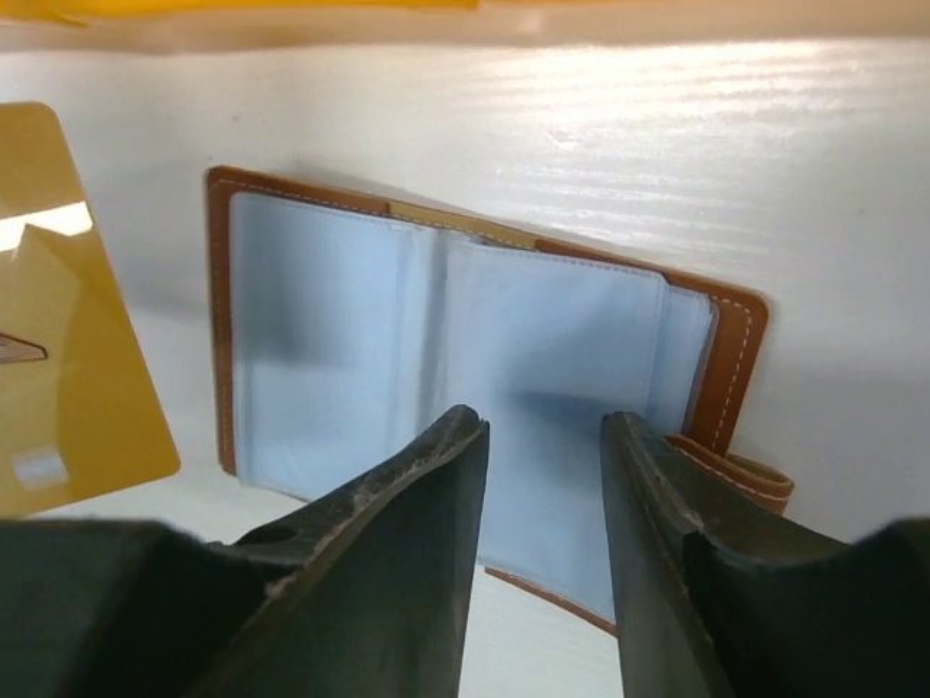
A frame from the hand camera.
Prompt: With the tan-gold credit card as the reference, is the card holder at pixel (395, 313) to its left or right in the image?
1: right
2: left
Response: 1

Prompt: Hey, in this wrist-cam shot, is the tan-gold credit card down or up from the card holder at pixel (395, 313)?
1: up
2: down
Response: 2

